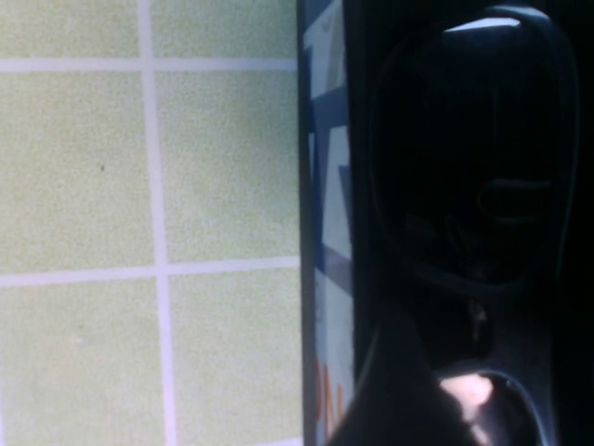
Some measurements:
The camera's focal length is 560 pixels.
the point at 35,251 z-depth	13 centimetres.
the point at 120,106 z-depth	13 centimetres.
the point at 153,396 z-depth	14 centimetres.
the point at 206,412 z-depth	14 centimetres.
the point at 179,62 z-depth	13 centimetres.
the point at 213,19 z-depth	13 centimetres.
